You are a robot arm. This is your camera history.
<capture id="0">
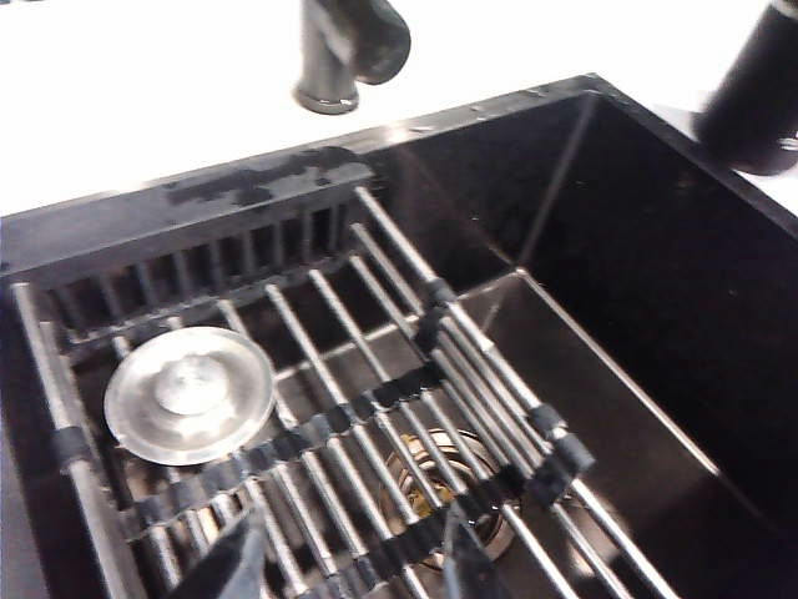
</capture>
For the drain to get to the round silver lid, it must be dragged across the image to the left.
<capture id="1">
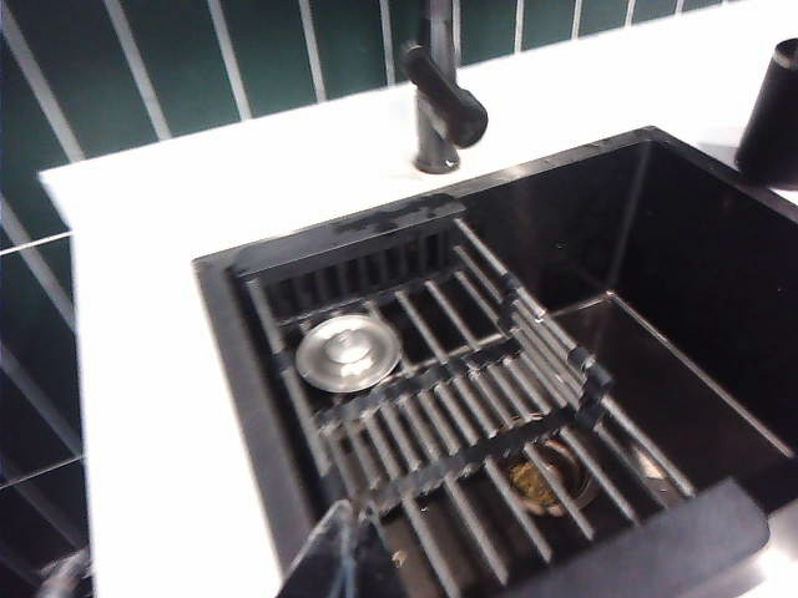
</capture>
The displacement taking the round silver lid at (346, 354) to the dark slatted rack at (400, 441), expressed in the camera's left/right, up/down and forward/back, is 44mm right, 60mm down and 44mm back.
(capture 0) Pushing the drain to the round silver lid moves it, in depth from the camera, closer
